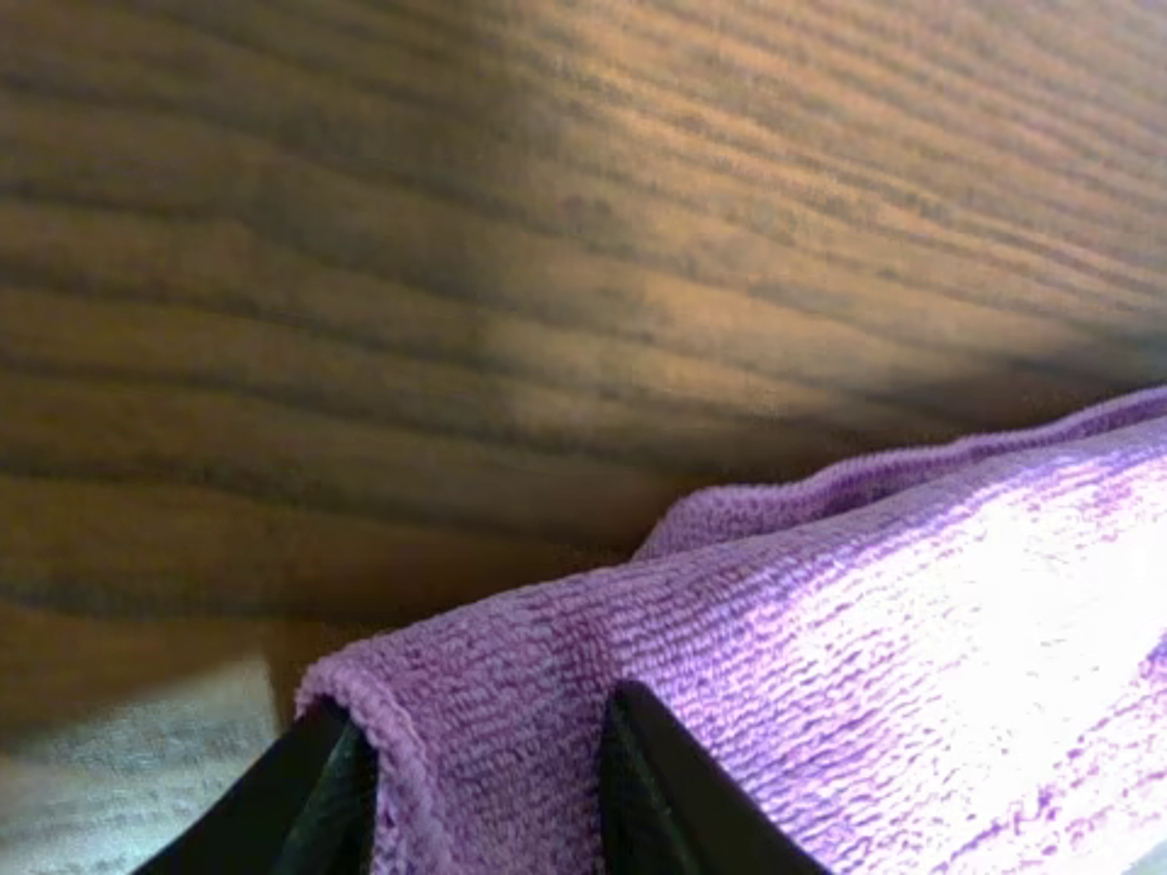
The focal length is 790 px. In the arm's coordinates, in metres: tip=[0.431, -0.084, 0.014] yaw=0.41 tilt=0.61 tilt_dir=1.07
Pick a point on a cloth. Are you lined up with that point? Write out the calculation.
Cloth: pixel (939, 628)
Spot straight below the gripper: (474, 718)
Error right in the picture: about 0.084 m
Error up in the picture: about 0.000 m
Picture right, in the arm's axes = (cos(yaw), sin(yaw)) = (cos(0.41), sin(0.41)) = (0.917, 0.399)
Picture up, in the arm's axes = (-sin(yaw), cos(yaw)) = (-0.399, 0.917)
Move = error right * picture right + error up * picture up = 0.084 * (0.917, 0.399) + 0.000 * (-0.399, 0.917) = (0.077, 0.034) m
New position = tip + move = (0.431, -0.084) + (0.077, 0.034) = (0.508, -0.050) m
Length of the move = sqrt(0.077^2 + 0.034^2) = 0.084 m
Lined up (within 0.02 m)? 0.084 >= 0.02, so no
